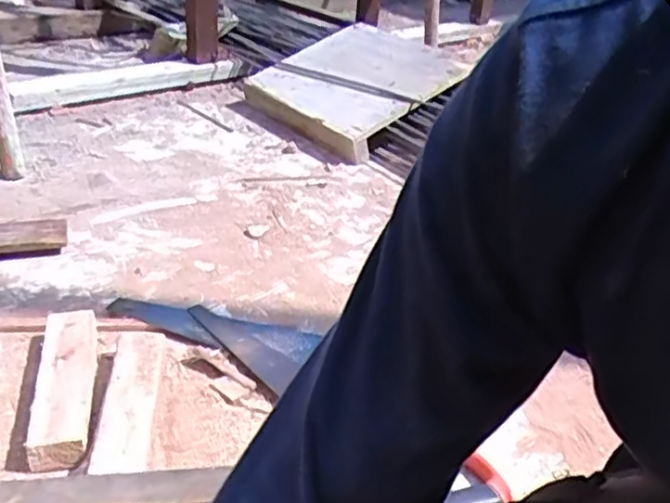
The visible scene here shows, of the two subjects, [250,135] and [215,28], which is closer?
[250,135]

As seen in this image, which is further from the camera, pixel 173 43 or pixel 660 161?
pixel 173 43

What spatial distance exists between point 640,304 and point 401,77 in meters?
1.45

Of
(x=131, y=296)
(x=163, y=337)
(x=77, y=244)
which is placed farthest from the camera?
(x=77, y=244)

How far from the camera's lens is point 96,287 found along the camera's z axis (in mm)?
1044

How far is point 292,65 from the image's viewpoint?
177.2 cm

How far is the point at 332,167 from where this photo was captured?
1512 mm

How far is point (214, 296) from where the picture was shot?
1.04 m

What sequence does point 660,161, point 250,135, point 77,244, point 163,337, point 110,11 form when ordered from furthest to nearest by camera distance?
point 110,11
point 250,135
point 77,244
point 163,337
point 660,161

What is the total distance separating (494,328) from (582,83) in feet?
0.34

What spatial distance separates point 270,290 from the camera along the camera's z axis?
3.531 feet

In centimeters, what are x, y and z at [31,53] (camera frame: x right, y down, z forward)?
(-91.8, -59.8, 207.6)

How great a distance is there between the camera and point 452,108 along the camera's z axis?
0.29m

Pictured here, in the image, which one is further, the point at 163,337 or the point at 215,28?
the point at 215,28

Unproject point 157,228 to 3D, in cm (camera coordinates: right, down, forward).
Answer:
(-31.2, -4.0, 120.8)

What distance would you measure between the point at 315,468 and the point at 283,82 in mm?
1510

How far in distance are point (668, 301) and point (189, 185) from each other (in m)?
1.21

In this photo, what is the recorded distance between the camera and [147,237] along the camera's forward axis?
1.18m

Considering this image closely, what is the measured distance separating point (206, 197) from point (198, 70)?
0.68 metres

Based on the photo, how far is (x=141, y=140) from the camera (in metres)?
1.54

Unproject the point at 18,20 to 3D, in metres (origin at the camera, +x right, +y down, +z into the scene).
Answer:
(-0.962, -0.700, 2.087)

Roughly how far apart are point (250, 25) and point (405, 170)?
0.92 metres

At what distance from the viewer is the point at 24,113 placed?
1.60 m
